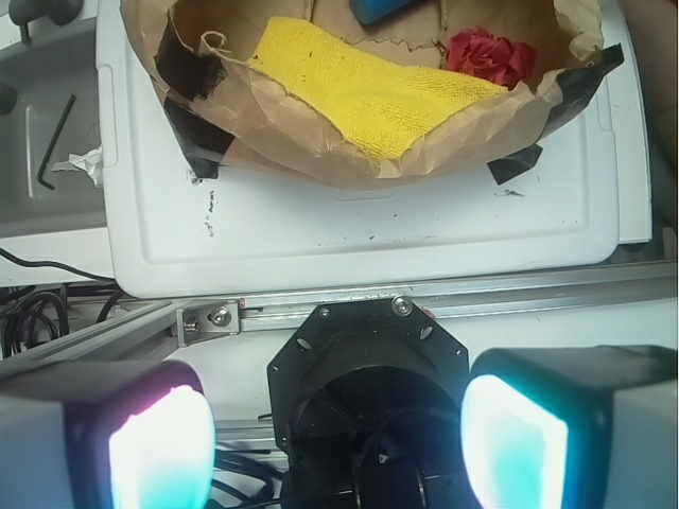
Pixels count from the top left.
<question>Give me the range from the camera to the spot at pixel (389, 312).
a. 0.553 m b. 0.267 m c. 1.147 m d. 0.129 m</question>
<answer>b.</answer>
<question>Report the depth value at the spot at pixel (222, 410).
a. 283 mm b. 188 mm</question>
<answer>a.</answer>
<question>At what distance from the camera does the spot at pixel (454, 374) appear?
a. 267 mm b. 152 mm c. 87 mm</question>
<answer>a.</answer>
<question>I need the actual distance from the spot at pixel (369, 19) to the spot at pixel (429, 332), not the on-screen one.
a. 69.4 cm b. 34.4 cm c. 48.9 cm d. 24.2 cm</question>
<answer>d.</answer>
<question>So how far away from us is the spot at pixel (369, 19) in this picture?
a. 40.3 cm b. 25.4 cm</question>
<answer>b.</answer>
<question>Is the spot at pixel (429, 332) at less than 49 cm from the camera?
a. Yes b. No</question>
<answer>a.</answer>
